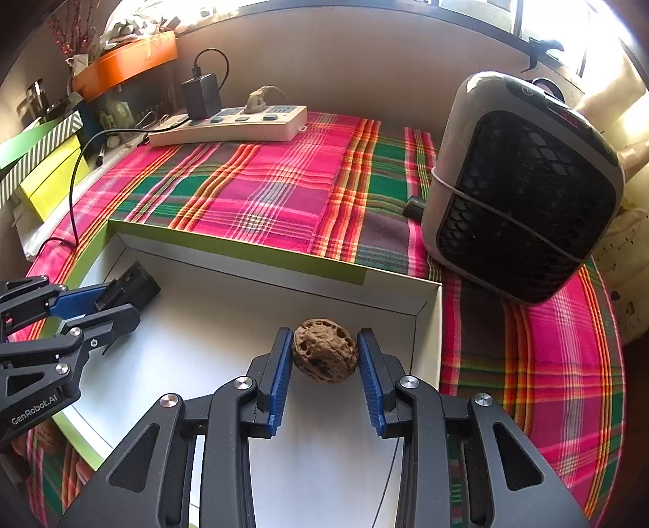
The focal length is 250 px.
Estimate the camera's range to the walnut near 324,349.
about 3.9 inches
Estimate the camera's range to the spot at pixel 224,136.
about 10.8 inches
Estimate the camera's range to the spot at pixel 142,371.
about 4.5 inches
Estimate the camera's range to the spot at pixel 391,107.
about 13.4 inches
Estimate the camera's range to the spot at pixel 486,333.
about 5.2 inches
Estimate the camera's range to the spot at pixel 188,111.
about 10.6 inches
